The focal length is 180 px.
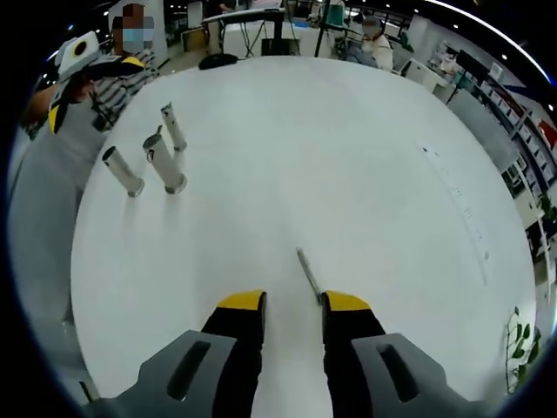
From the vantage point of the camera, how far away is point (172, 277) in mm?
129

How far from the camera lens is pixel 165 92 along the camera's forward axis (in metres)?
0.286

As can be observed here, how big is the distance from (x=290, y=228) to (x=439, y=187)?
0.242 metres

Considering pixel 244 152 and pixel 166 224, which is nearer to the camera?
pixel 166 224

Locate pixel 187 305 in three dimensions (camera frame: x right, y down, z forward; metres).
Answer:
(-0.081, 0.075, 0.120)

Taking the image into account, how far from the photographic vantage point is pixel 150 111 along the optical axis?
0.247 m

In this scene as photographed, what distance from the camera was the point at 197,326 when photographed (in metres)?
0.113

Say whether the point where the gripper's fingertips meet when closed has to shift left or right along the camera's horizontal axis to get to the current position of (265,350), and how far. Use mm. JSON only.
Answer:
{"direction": "left", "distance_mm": 21}

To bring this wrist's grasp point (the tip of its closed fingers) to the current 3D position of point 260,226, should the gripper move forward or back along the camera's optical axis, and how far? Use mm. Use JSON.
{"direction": "forward", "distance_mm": 34}

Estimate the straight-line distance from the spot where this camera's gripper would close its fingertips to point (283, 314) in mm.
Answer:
18

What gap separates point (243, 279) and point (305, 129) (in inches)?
7.81

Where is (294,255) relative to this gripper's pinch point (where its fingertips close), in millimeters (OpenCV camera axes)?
(2, -26, 24)

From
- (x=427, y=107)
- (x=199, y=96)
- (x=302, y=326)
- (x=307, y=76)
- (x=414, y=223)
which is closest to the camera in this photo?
(x=302, y=326)

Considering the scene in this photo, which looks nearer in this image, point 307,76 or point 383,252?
point 383,252

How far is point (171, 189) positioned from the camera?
0.160m

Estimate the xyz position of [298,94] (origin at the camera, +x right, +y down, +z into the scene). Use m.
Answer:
(0.020, -0.212, 0.284)

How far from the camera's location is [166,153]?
131 mm

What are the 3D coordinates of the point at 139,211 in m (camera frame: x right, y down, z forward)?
(-0.160, -0.001, 0.152)

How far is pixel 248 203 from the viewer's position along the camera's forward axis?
169 mm

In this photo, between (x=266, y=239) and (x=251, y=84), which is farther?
(x=251, y=84)

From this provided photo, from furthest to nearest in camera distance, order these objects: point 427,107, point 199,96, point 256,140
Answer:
point 427,107
point 199,96
point 256,140

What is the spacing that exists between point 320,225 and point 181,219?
0.131m

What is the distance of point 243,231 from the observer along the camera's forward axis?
156mm

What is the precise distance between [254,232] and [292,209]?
0.136 ft

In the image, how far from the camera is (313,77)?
0.341m

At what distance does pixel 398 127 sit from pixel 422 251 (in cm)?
23.8

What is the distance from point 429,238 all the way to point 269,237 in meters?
0.183
